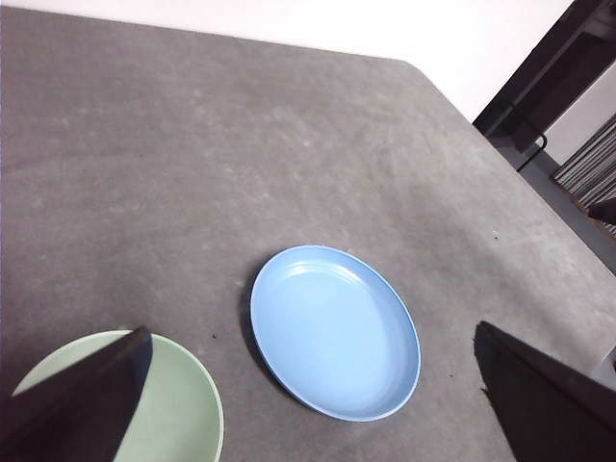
how far to strafe and how far to raise or lower to aim at the bowl @ (178, 404)
Give it in inches. Just the number. Use signs: + is right and down. -> (-4.4, 7.2)
Advance the TCP 6 inches along its approach direction: would it remain short of the plate @ (332, 331)? -> yes
Is the gripper currently to the right of the plate @ (332, 331), so that it must move left? -> no
What's the range from the camera to the bowl @ (178, 404) in inches? Just the number. -> 13.9
